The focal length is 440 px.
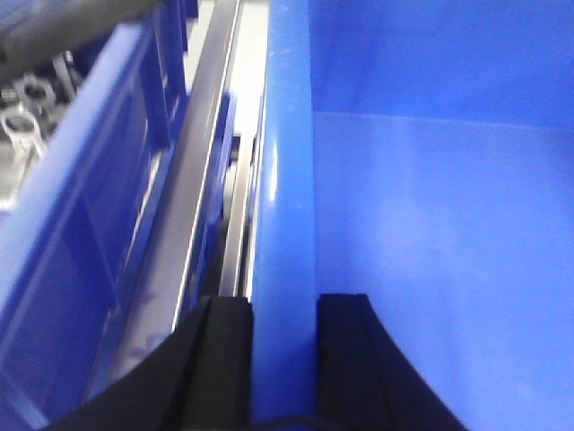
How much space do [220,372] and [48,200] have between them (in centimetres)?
12.6

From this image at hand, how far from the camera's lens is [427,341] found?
0.263 m

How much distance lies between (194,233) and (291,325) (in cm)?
27.1

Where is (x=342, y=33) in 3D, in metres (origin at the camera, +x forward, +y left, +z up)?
(0.280, -0.042, 0.102)

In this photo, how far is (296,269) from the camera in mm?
117

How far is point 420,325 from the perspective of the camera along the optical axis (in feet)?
0.882

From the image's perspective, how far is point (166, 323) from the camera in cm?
31.3

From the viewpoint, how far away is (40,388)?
0.204m

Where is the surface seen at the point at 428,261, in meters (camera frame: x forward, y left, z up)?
(0.292, -0.100, -0.043)

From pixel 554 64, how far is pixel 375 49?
12.4 cm

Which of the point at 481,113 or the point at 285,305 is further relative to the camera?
the point at 481,113

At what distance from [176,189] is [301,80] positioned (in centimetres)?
24.6

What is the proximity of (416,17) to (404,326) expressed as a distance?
18.6cm

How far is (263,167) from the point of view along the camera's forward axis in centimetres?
14.8

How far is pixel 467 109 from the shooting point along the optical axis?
0.337 m

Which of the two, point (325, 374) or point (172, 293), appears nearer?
point (325, 374)

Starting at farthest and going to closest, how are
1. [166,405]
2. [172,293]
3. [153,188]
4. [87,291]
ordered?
[153,188] → [172,293] → [87,291] → [166,405]

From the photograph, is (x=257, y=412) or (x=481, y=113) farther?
(x=481, y=113)

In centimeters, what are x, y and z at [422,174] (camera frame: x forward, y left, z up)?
(32.3, -10.7, 1.6)

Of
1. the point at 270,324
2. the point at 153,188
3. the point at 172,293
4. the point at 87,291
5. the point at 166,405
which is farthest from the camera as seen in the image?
the point at 153,188

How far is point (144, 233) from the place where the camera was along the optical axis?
0.366 metres

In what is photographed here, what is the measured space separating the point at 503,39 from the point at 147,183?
295 millimetres

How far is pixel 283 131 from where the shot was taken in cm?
15.5
